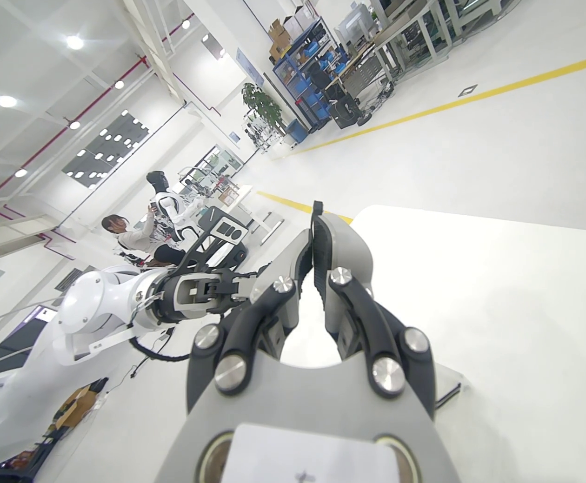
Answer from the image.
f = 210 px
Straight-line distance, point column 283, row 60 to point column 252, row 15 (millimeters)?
1193 mm.
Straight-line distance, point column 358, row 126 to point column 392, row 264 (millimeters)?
3535 mm.
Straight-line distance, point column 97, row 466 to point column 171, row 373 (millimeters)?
1044 mm.
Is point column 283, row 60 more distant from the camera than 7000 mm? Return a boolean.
False
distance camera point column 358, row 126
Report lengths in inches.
127 in.
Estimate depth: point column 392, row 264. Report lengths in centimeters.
43 cm.
